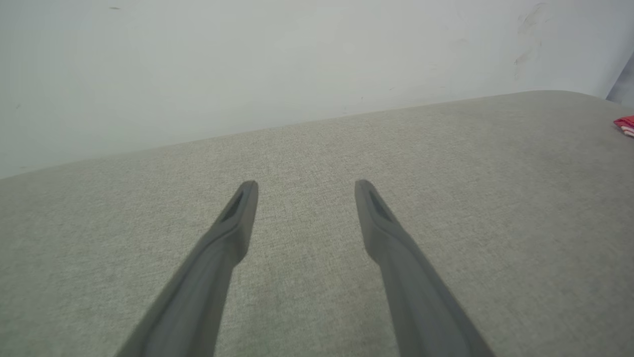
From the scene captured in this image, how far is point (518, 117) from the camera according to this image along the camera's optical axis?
1.095ft

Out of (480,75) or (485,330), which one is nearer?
(485,330)

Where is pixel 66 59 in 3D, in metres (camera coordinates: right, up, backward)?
(-0.397, 0.188, -0.358)

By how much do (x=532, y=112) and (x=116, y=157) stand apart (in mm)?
580

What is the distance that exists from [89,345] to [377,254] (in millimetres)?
160

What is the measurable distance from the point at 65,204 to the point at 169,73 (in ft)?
0.91

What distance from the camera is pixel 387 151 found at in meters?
0.26

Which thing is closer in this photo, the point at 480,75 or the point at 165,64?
the point at 165,64

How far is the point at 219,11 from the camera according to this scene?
1.246 ft

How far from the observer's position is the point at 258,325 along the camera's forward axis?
0.13m

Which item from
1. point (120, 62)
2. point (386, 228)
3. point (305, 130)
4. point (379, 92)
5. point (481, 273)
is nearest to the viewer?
point (386, 228)

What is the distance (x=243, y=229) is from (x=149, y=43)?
1.471 feet

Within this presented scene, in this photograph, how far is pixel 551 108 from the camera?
0.37 m

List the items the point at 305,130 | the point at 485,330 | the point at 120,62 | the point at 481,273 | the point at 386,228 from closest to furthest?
1. the point at 386,228
2. the point at 485,330
3. the point at 481,273
4. the point at 305,130
5. the point at 120,62

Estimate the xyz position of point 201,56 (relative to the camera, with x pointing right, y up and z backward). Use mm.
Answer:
(-198, 209, -408)

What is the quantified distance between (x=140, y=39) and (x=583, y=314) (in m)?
0.58

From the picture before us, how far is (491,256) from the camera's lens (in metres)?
0.16

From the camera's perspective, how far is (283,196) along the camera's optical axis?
0.21 metres

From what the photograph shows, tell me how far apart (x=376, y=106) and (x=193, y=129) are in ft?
1.28

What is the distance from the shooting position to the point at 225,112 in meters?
0.47

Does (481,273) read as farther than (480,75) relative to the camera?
No

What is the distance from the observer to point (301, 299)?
5.58 inches

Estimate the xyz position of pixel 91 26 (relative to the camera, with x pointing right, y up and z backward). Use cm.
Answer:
(-34.4, 23.2, -34.5)
